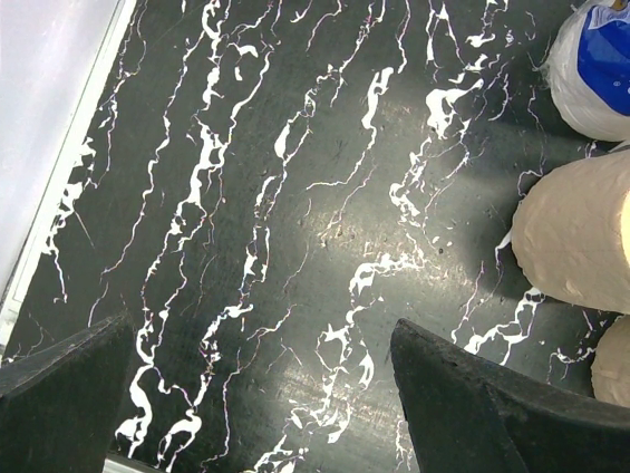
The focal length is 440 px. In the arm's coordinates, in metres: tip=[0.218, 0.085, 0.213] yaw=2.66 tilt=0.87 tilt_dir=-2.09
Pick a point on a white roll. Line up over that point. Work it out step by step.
White roll: at (583, 110)
Where the gripper would land: (254, 293)
Gap right in the image ≈ 0.243 m
Gap up in the image ≈ 0.136 m
Image right, in the arm's axes = (cos(yaw), sin(yaw)) = (cos(2.66), sin(2.66)) = (-0.886, 0.463)
Image up, in the arm's axes = (-sin(yaw), cos(yaw)) = (-0.463, -0.886)
Move = gap right · image right + gap up · image up = 0.243 · (-0.886, 0.463) + 0.136 · (-0.463, -0.886) = (-0.278, -0.008) m
New position = tip + move = (0.218, 0.085) + (-0.278, -0.008) = (-0.060, 0.077) m
Distance to move = √((-0.278)² + (-0.008)²) = 0.278 m
Already lined up (within 0.02 m)? 0.278 ≥ 0.02, so no
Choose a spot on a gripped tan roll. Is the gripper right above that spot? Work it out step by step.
Gripped tan roll: at (571, 222)
Where the gripper would land: (254, 293)
Gap right in the image ≈ 0.206 m
Gap up in the image ≈ 0.050 m
Image right, in the arm's axes = (cos(yaw), sin(yaw)) = (cos(2.66), sin(2.66)) = (-0.886, 0.463)
Image up, in the arm's axes = (-sin(yaw), cos(yaw)) = (-0.463, -0.886)
Move = gap right · image right + gap up · image up = 0.206 · (-0.886, 0.463) + 0.050 · (-0.463, -0.886) = (-0.206, 0.051) m
New position = tip + move = (0.218, 0.085) + (-0.206, 0.051) = (0.012, 0.136) m
Distance to move = √((-0.206)² + 0.051²) = 0.212 m
Lined up (within 0.02 m)? 0.212 ≥ 0.02, so no
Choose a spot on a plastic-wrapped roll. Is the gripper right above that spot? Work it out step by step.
Plastic-wrapped roll: at (587, 67)
Where the gripper would land: (254, 293)
Gap right in the image ≈ 0.222 m
Gap up in the image ≈ 0.154 m
Image right, in the arm's axes = (cos(yaw), sin(yaw)) = (cos(2.66), sin(2.66)) = (-0.886, 0.463)
Image up, in the arm's axes = (-sin(yaw), cos(yaw)) = (-0.463, -0.886)
Move = gap right · image right + gap up · image up = 0.222 · (-0.886, 0.463) + 0.154 · (-0.463, -0.886) = (-0.268, -0.034) m
New position = tip + move = (0.218, 0.085) + (-0.268, -0.034) = (-0.050, 0.051) m
Distance to move = √((-0.268)² + (-0.034)²) = 0.270 m
Lined up (within 0.02 m)? 0.270 ≥ 0.02, so no
